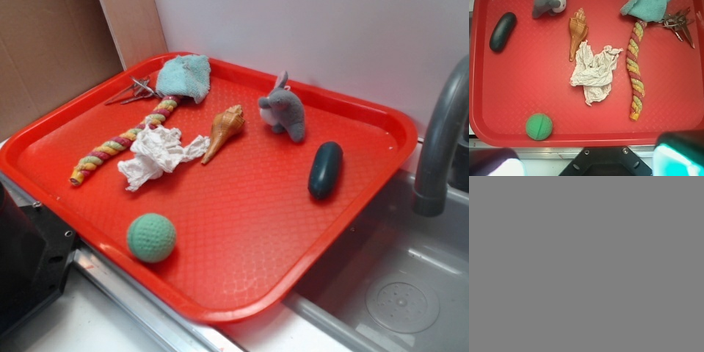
How far is the ball near (539, 126) to the grey plush toy near (550, 0)?
Answer: 21.3 centimetres.
Checking: how far is the spot at pixel (669, 51) from my camera right now?
Answer: 32.0 centimetres.
How far away from the viewer does the grey plush toy near (550, 0) sit?
Answer: 30.7 centimetres.
what is distance of the spot at pixel (607, 113) to the camera
Answer: 30.5 centimetres.
